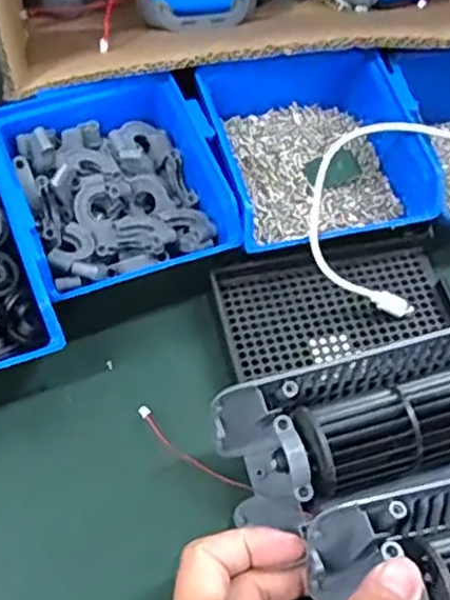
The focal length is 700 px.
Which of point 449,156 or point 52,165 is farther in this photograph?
point 449,156

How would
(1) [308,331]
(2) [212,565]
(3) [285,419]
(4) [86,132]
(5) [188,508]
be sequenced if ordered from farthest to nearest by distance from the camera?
1. (4) [86,132]
2. (1) [308,331]
3. (5) [188,508]
4. (3) [285,419]
5. (2) [212,565]

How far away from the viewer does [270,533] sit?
0.303 meters

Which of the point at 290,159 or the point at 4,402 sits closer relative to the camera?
the point at 4,402

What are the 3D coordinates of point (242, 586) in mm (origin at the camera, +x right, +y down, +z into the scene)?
(8, 128, 299)

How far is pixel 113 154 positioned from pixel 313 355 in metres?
0.178

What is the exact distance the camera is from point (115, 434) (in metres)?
0.382

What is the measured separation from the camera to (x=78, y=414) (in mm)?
386

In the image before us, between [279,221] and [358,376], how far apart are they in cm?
11.9

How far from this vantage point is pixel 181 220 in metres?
0.434

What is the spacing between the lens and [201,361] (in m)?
0.402

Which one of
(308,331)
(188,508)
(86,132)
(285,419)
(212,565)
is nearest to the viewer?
(212,565)

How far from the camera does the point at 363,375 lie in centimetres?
36.2

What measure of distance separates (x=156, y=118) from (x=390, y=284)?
183mm

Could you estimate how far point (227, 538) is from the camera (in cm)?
29.8

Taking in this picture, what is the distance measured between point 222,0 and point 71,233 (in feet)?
0.652

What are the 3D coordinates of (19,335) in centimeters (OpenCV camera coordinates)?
(-11.3, 1.9, 37.7)

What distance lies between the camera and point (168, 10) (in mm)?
486

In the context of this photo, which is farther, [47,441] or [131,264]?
[131,264]

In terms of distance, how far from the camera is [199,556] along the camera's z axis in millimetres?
290

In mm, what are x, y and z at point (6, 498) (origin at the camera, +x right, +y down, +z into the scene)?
(-118, 107, 358)

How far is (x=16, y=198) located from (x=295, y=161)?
0.600 ft

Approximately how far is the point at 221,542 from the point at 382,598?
7.4cm
